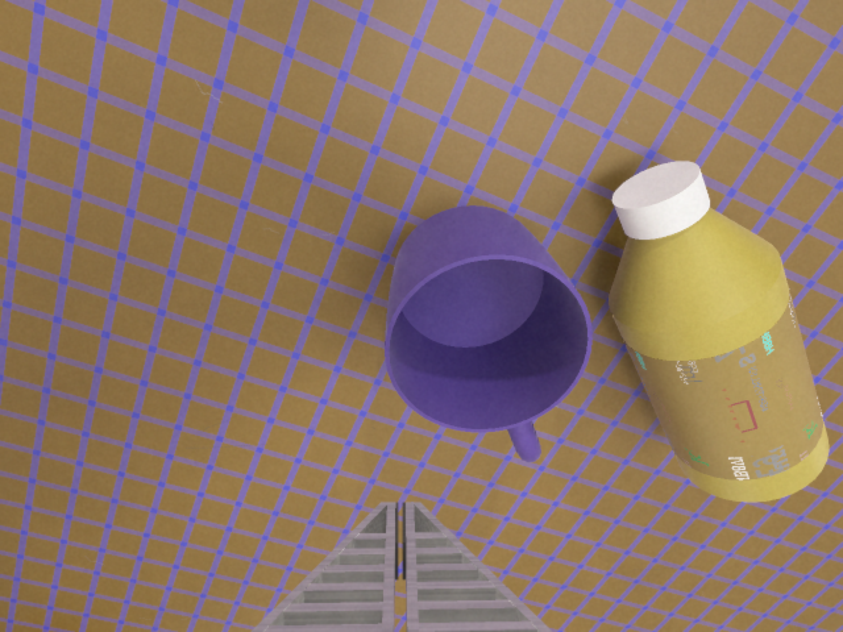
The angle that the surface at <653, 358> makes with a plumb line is 33 degrees.
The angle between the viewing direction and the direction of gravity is 29 degrees.
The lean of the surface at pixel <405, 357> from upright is 3 degrees.
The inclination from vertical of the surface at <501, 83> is 90 degrees.
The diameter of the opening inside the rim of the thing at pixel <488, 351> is 69 millimetres.
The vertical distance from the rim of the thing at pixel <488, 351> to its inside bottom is 54 millimetres.
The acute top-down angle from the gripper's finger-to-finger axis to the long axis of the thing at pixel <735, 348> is 60 degrees.
